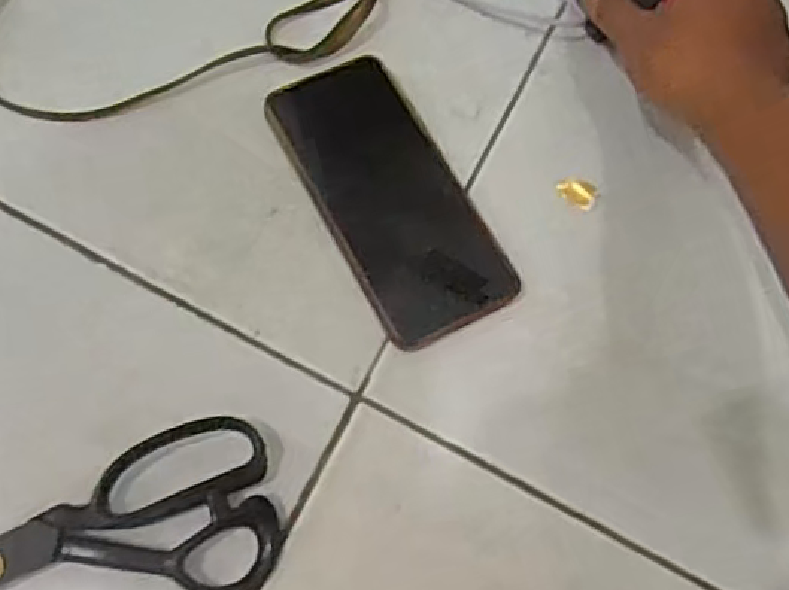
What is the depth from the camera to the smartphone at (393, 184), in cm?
49.0
